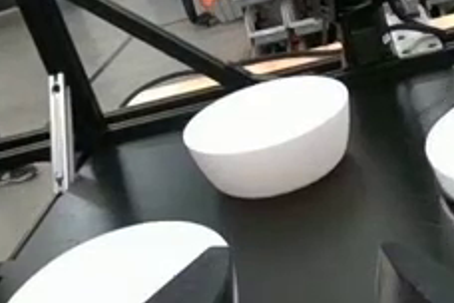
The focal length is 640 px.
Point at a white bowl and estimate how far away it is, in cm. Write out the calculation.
Position in the image: (259, 148)
Opposite edges: (198, 163), (347, 113)
Size in pixels = √((347 − 198)² + (163 − 113)²) = 157 px
True size ≈ 13.9 cm
Depth = focal length × true size / size in pixels = 640 × 13.9 / 157 = 56.7 cm
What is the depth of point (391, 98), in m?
0.691
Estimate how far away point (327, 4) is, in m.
0.735
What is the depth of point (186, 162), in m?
0.704
